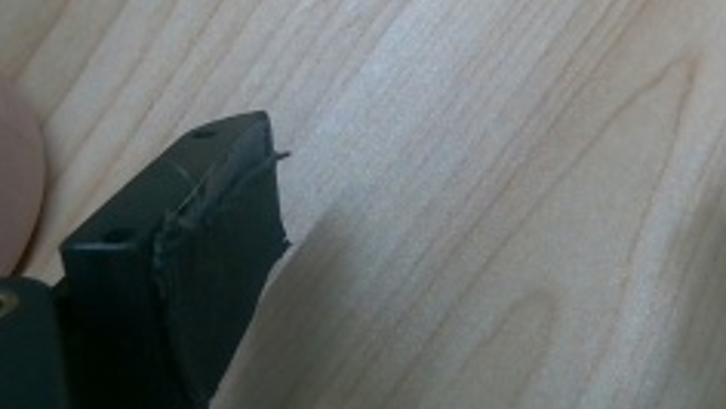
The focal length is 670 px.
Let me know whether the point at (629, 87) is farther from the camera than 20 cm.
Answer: No
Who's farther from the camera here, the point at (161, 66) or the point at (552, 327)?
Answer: The point at (161, 66)
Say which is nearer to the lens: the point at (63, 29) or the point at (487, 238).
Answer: The point at (487, 238)
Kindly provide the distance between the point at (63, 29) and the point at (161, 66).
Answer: About 2.3 cm
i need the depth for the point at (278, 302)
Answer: About 10.9 cm
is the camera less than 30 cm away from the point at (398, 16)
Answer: Yes
